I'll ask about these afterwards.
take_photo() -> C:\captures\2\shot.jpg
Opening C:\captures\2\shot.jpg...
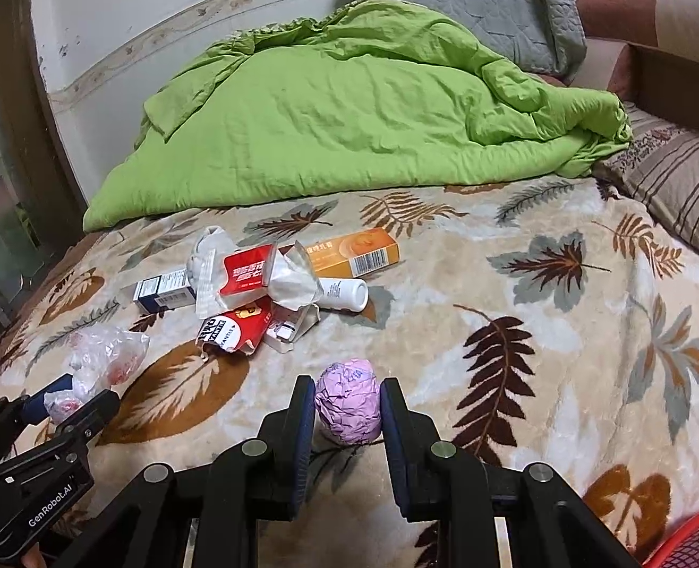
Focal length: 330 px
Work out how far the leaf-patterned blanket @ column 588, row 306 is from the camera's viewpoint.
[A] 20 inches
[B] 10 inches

B

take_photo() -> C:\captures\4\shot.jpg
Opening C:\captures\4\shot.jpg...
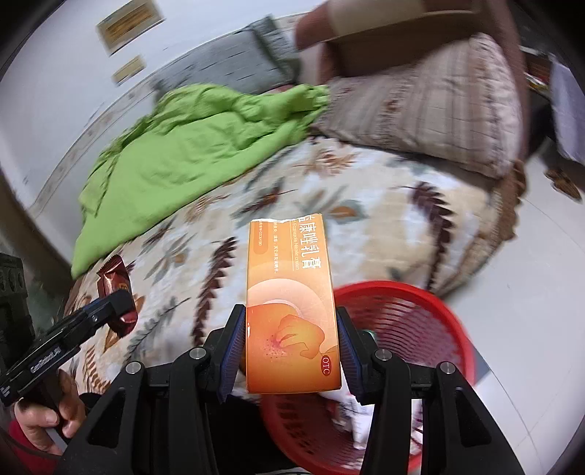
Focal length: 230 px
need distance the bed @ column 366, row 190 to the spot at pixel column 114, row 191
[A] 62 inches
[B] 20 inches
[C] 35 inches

C

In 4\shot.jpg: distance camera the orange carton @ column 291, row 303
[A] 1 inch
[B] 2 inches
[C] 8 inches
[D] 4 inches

D

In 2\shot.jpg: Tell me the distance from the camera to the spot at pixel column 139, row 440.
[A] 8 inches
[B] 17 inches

A

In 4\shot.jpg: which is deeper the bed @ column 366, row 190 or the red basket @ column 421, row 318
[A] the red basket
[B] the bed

B

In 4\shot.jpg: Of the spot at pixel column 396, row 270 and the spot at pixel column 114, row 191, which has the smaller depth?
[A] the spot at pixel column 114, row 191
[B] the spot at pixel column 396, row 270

B

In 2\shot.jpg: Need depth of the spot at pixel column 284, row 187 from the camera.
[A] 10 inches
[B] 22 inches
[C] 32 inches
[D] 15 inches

B

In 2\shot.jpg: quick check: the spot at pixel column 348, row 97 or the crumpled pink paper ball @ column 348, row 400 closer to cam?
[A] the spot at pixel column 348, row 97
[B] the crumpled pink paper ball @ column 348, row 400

B

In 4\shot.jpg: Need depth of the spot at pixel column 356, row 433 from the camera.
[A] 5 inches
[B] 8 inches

B

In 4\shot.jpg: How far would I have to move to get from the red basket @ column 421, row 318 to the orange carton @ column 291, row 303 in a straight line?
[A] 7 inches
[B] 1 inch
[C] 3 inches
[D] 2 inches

A

